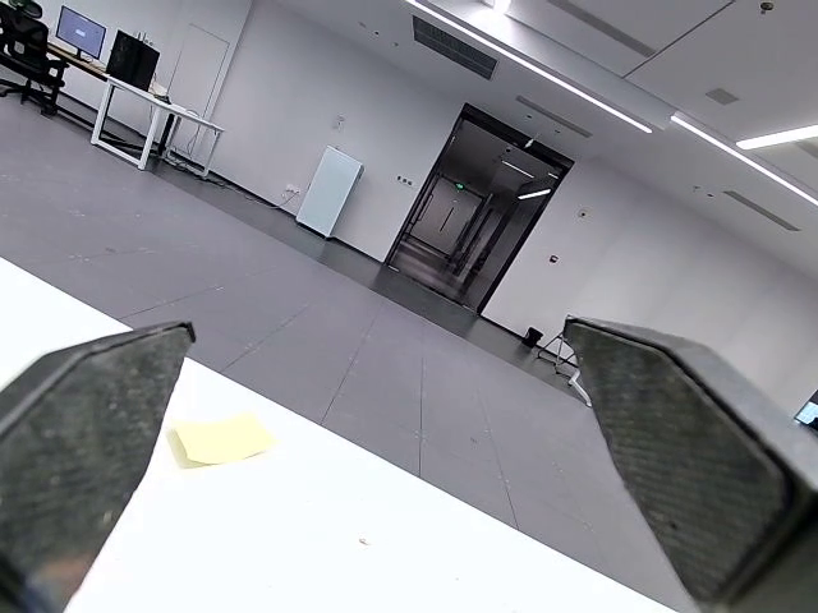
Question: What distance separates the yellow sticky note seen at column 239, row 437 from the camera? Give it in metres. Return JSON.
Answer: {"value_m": 0.369}

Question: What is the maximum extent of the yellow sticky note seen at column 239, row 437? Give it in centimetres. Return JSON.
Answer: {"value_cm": 7.9}

